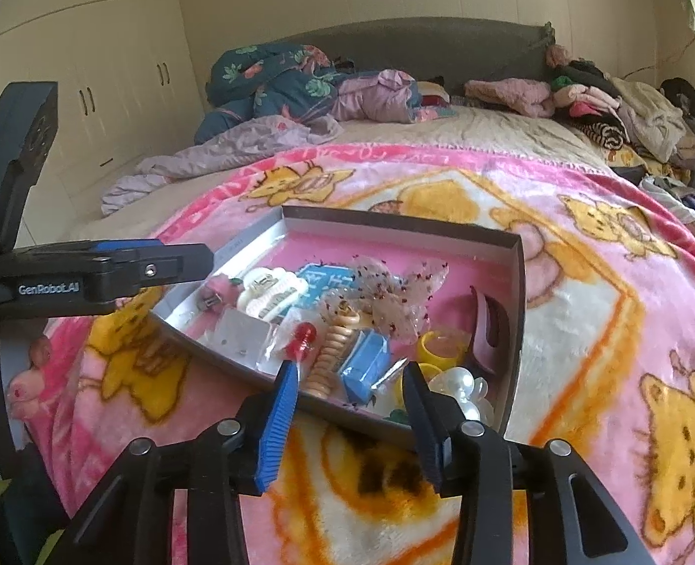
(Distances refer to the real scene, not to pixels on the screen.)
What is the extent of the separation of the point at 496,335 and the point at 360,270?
132 mm

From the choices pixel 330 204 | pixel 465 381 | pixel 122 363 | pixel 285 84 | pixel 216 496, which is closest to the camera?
pixel 216 496

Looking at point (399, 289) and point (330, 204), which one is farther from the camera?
point (330, 204)

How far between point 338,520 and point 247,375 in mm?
114

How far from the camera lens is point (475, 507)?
5.0 centimetres

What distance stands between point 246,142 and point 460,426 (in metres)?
1.061

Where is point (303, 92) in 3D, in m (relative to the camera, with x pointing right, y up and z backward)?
(-0.184, 0.800, -1.104)

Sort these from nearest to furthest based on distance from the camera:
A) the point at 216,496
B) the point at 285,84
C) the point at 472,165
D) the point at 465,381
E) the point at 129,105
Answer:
the point at 216,496
the point at 465,381
the point at 472,165
the point at 285,84
the point at 129,105

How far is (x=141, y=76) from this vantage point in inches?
63.82

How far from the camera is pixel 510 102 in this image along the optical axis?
1164 millimetres

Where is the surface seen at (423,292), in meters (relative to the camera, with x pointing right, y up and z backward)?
(0.059, -0.007, -0.233)

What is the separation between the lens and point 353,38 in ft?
5.215

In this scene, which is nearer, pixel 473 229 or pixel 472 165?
pixel 473 229

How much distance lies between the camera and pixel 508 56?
127.4 centimetres

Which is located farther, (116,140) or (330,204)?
(116,140)

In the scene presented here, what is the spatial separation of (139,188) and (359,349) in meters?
1.071

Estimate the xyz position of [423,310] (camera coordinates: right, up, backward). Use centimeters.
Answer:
(5.2, -1.9, -20.6)

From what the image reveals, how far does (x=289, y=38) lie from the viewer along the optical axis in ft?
5.714

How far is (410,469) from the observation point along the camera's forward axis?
0.528ft

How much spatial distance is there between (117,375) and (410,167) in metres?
0.583

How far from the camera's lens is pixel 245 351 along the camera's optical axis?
0.735ft

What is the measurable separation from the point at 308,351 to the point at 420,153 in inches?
22.68

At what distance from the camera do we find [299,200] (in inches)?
19.45
